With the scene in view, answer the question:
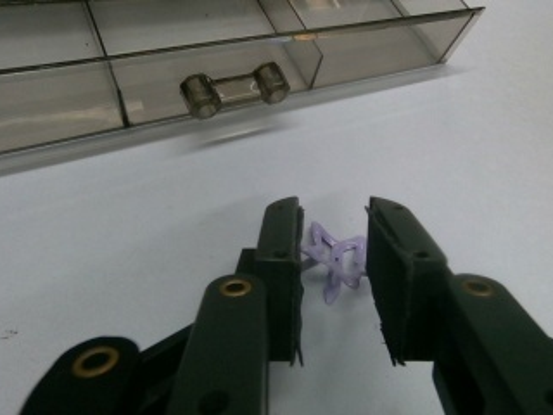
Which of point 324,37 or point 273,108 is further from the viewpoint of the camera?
point 273,108

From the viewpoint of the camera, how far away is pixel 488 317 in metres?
0.059

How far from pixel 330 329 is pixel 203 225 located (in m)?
0.050

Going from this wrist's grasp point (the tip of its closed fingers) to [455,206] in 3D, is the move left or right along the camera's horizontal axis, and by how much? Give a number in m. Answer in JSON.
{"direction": "right", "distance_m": 0.053}

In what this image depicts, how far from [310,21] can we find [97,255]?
139 mm

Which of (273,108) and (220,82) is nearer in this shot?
(220,82)

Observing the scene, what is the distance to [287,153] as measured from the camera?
0.453ft

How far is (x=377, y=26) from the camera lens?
0.134 m

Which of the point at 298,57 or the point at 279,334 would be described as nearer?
the point at 279,334

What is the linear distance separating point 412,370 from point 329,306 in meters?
0.030

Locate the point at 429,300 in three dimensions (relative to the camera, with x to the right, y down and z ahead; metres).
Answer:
(0.029, 0.018, 0.070)

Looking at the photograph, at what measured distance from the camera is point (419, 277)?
6.9 centimetres

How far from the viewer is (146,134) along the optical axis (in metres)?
0.131

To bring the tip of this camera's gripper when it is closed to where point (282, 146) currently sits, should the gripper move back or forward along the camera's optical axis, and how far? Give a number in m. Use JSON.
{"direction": "forward", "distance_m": 0.026}

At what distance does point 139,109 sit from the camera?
0.403 feet

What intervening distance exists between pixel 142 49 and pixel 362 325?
13.0cm

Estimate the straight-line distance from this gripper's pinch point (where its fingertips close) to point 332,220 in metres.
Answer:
0.016

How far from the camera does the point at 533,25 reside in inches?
8.51

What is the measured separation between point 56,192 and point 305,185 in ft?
0.256

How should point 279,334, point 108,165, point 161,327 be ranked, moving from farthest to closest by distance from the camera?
1. point 108,165
2. point 161,327
3. point 279,334

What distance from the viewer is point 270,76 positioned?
12.7cm

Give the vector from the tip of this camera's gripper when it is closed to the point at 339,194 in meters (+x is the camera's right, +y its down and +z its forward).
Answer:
(0.007, -0.012, 0.021)

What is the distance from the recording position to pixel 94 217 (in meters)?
0.114

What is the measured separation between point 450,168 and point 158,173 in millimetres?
112

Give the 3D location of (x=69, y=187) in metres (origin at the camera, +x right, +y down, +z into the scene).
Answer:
(-0.063, -0.006, 0.117)

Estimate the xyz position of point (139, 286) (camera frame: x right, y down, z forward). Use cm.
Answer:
(-3.8, 2.2, 10.7)

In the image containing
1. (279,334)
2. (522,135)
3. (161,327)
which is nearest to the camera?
(279,334)
